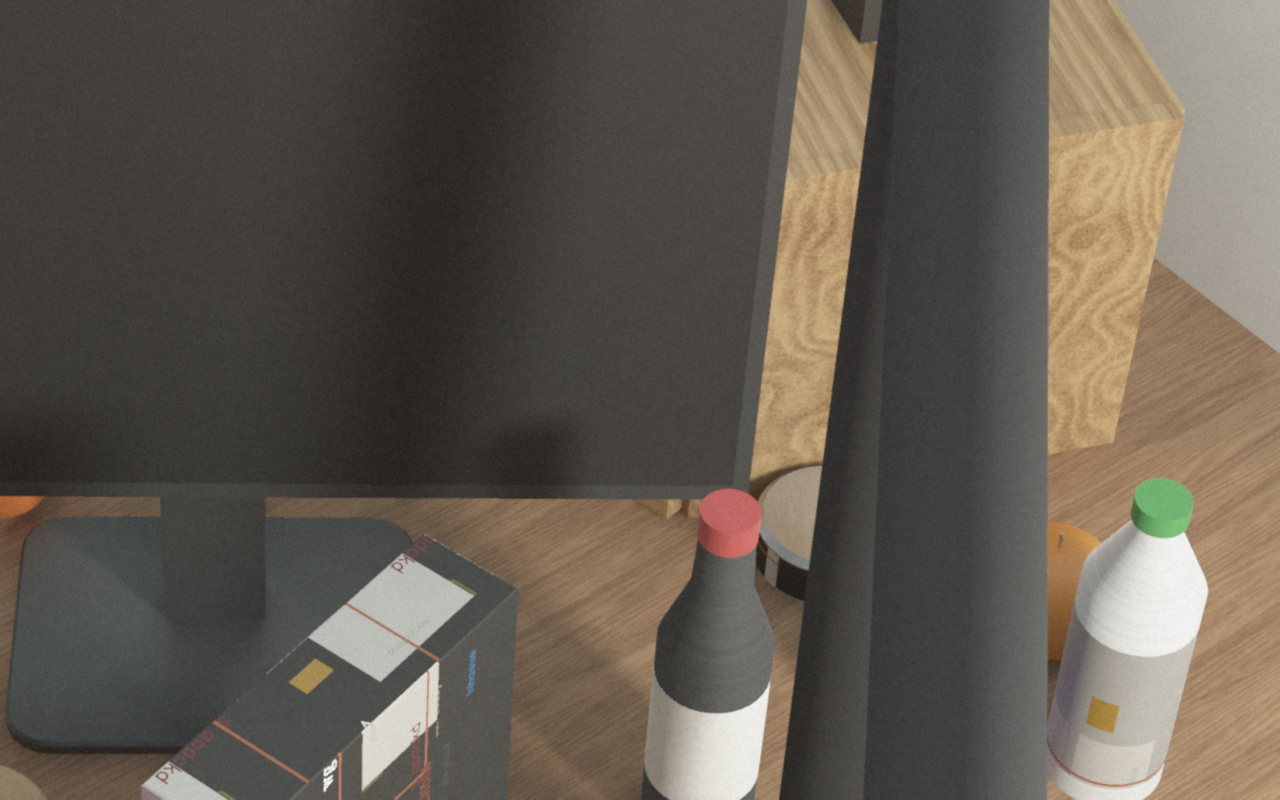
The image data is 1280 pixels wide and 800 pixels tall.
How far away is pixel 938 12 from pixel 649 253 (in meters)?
0.553

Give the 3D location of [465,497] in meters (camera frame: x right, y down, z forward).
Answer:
(-0.093, 0.052, 1.869)

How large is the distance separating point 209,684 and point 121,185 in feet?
1.071

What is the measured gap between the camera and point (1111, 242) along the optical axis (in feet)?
6.481

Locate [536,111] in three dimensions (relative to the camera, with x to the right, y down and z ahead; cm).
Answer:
(-5.0, -13.8, 168.7)

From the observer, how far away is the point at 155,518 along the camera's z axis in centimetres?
199.0

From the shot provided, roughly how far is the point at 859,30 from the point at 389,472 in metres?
0.364

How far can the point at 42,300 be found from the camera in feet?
5.755

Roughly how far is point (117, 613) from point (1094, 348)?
1.898 feet

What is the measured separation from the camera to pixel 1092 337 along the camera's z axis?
6.649 feet

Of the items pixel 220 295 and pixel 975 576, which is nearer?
pixel 975 576

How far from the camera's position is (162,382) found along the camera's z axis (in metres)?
1.798

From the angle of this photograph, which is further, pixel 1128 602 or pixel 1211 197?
pixel 1211 197

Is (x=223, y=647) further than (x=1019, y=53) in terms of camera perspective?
Yes

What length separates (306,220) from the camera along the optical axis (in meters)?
1.727

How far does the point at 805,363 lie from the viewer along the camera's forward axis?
1.968m

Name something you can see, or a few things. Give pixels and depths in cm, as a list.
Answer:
- bottle [1127, 652]: 180.9 cm

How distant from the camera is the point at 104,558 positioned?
1.966 m
